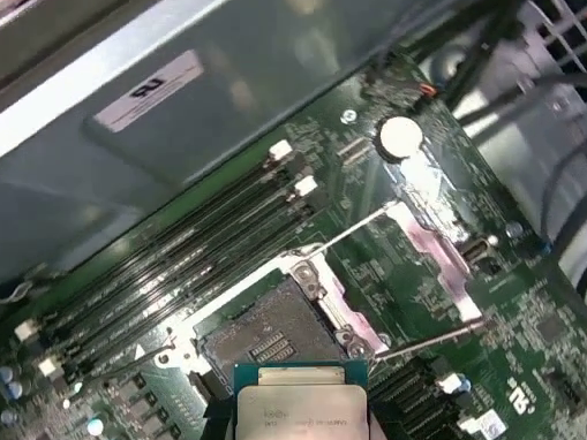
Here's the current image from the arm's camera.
Query: I want to know how far the point at (360, 24) is from the camera.
Result: About 18.5 centimeters from the camera.
Query: I want to know how far the point at (201, 303) is from the camera.
Result: About 22.7 centimeters from the camera.
Query: I want to know how far the point at (435, 426) is from the camera.
Result: About 22.1 centimeters from the camera.
Query: I want to know how far the point at (306, 183) is from the camera.
Result: About 21.4 centimeters from the camera.
Query: I want to know how far the point at (260, 293) is from the camera.
Result: About 22.8 centimeters from the camera.
